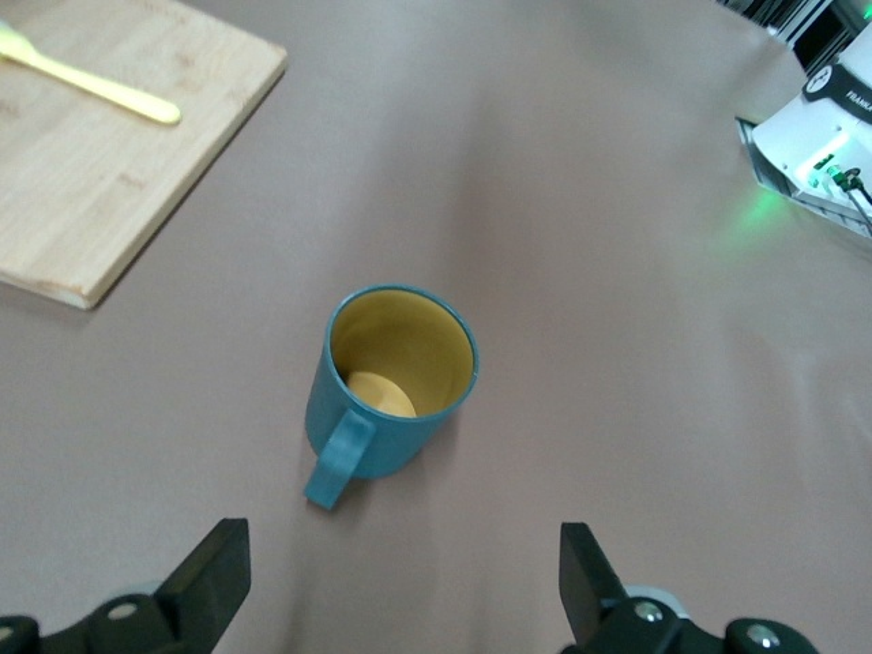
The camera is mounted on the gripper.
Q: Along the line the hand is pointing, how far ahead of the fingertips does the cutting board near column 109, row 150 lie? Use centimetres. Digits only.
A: 22.3
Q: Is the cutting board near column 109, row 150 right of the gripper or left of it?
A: left
